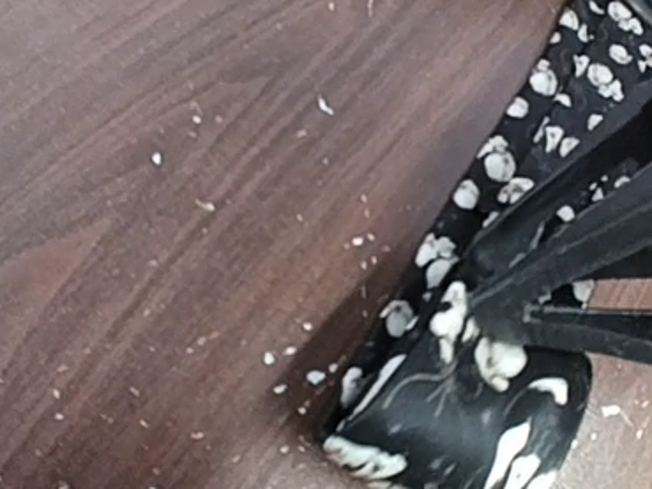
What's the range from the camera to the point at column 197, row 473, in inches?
6.5
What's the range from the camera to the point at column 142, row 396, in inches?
6.7
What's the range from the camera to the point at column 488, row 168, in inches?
8.8
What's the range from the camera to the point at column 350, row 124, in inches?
8.7
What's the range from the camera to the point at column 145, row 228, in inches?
7.5
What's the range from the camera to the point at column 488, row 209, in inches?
8.5
